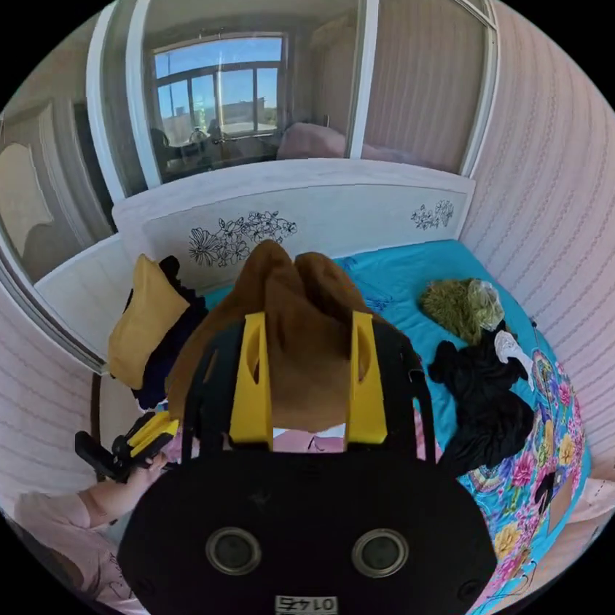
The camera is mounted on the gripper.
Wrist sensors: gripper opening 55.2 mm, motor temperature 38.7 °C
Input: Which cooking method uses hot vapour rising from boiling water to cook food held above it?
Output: Steaming
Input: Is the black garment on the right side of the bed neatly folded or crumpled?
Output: Crumpled
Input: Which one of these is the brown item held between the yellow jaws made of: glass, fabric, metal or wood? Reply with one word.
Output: Fabric
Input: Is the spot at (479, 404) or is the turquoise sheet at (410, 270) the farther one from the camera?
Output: turquoise sheet at (410, 270)
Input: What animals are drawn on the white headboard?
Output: None; the drawings are flowers
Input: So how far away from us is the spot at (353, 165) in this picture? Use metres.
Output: 0.731
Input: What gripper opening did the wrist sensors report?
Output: The wrist sensors reported a gripper opening of 55.2 mm.
